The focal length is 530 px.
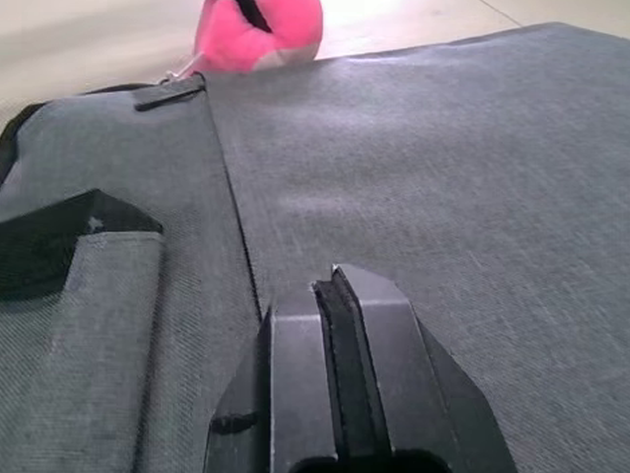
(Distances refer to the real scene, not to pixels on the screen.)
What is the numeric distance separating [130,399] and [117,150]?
0.120 metres

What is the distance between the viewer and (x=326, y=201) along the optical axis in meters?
0.154

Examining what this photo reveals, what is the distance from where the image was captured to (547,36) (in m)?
0.251

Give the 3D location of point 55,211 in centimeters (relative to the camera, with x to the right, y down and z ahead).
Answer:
(-7.9, -0.8, 15.6)

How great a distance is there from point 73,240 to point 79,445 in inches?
2.59

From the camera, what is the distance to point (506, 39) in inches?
9.98

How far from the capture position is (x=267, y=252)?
5.47 inches

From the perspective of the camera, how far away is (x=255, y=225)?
148mm

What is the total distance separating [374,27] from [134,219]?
24.9 cm

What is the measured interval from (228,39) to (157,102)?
5.3 centimetres

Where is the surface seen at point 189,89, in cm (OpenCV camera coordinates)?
(-5.5, -6.5, 23.1)

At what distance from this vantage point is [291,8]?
0.805ft

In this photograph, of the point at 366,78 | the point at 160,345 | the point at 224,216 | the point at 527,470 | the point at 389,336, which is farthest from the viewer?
the point at 366,78

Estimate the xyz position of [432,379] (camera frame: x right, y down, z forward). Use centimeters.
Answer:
(1.4, 1.7, 6.4)

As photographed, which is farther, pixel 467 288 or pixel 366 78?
pixel 366 78

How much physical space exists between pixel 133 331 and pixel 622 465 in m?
0.100

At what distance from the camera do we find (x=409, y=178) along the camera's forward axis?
16.2 centimetres

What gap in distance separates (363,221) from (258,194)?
0.115 ft

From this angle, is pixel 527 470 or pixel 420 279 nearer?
pixel 527 470

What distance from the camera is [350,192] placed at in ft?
0.515

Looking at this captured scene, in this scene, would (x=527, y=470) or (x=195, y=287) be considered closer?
(x=527, y=470)

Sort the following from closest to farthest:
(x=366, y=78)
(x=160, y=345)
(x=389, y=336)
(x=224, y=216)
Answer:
(x=389, y=336)
(x=160, y=345)
(x=224, y=216)
(x=366, y=78)

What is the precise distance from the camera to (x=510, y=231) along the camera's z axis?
0.463 feet
